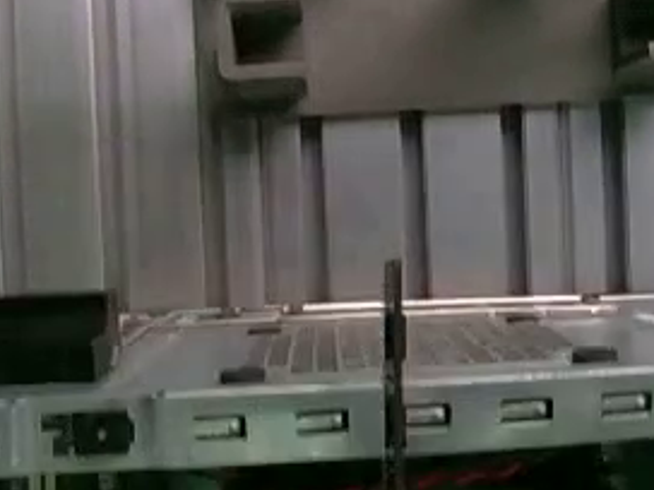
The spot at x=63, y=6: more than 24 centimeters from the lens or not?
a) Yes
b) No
a) Yes
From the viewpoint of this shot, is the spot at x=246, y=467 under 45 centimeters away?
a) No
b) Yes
b) Yes
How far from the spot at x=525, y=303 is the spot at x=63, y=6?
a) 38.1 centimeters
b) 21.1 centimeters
b) 21.1 centimeters
